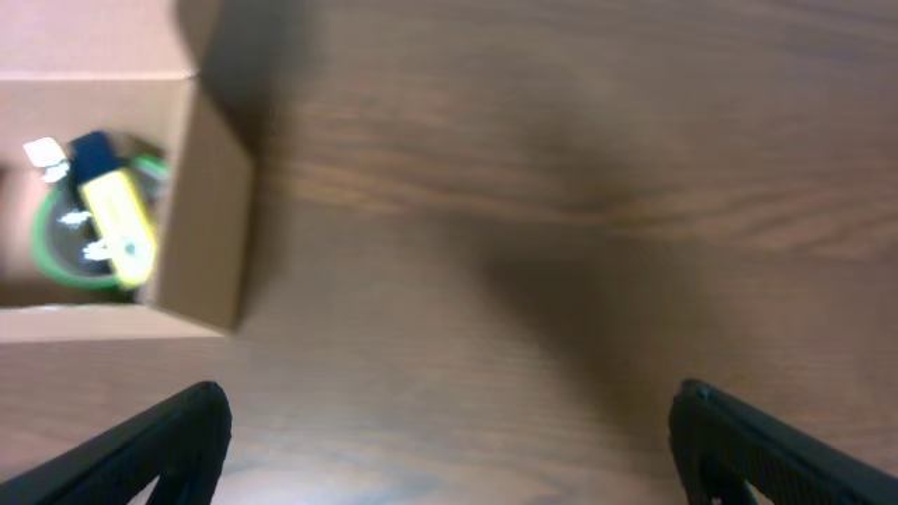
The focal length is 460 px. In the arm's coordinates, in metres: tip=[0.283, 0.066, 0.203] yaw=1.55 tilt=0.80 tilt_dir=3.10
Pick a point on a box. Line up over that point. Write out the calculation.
Box: at (101, 56)
Going straight down, the gripper lands at: (437, 424)
Offset right in the image ≈ -0.194 m
Offset up in the image ≈ 0.192 m
Image right, in the arm's axes = (cos(yaw), sin(yaw)) = (cos(1.55), sin(1.55)) = (0.021, 1.000)
Image up, in the arm's axes = (-sin(yaw), cos(yaw)) = (-1.000, 0.021)
Move = offset right × image right + offset up × image up = -0.194 × (0.021, 1.000) + 0.192 × (-1.000, 0.021) = (-0.196, -0.190) m
New position = tip + move = (0.283, 0.066) + (-0.196, -0.190) = (0.087, -0.124) m
Length of the move = √((-0.196)² + (-0.190)²) = 0.273 m
Lined up already (within 0.02 m)? 0.273 ≥ 0.02, so no
